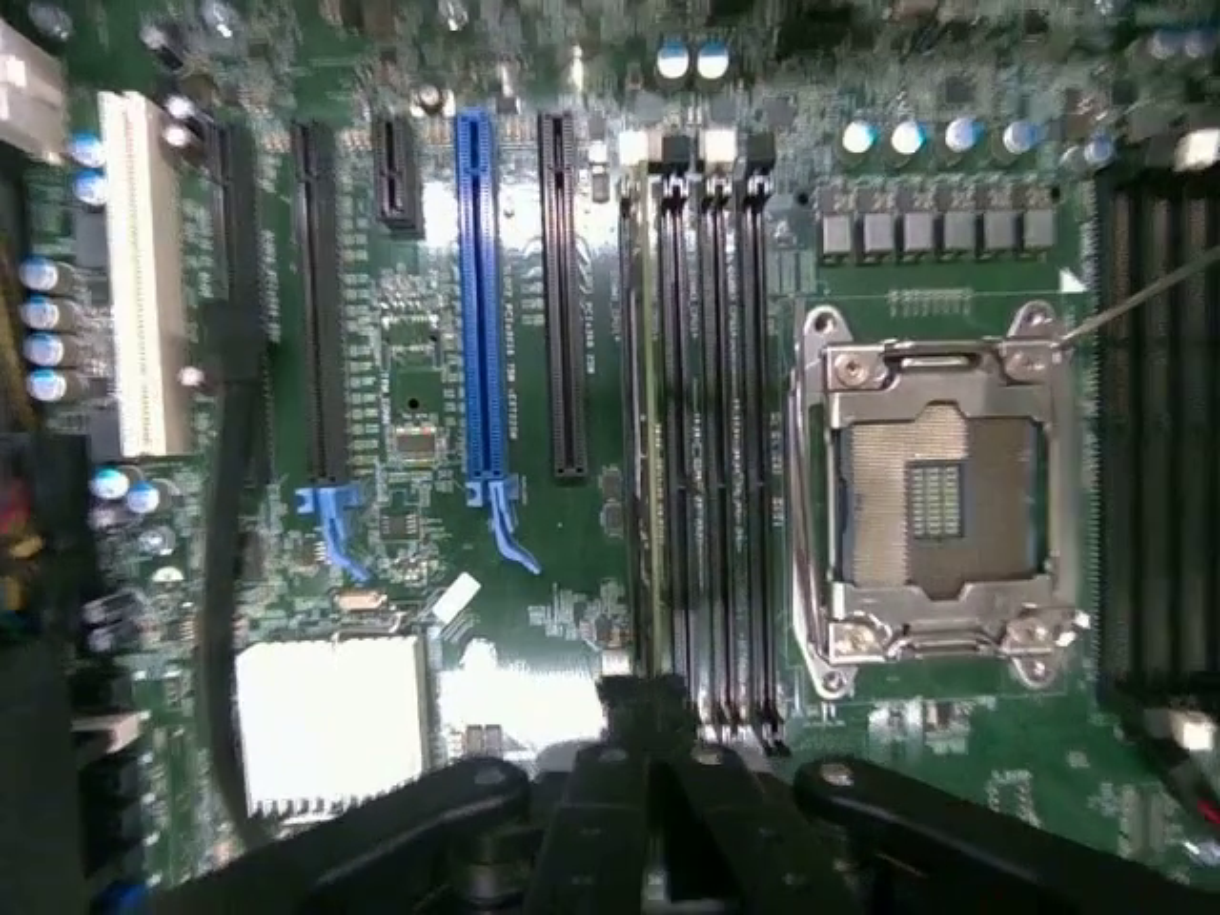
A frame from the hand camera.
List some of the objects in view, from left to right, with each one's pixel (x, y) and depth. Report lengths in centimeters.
- white PCI slot: [142, 210]; 17.9 cm
- black PCIe slot: [231, 166]; 18.6 cm
- black PCIe slot: [315, 216]; 19.0 cm
- silver heatsink: [326, 727]; 19.1 cm
- black PCIe slot: [397, 183]; 18.5 cm
- blue PCIe slot: [490, 485]; 18.2 cm
- black PCIe slot: [565, 328]; 19.3 cm
- green motherboard: [677, 189]; 18.1 cm
- black PCIe slot: [691, 641]; 19.5 cm
- black PCIe slot: [717, 353]; 19.4 cm
- black PCIe slot: [765, 717]; 19.6 cm
- metal CPU socket: [931, 494]; 19.5 cm

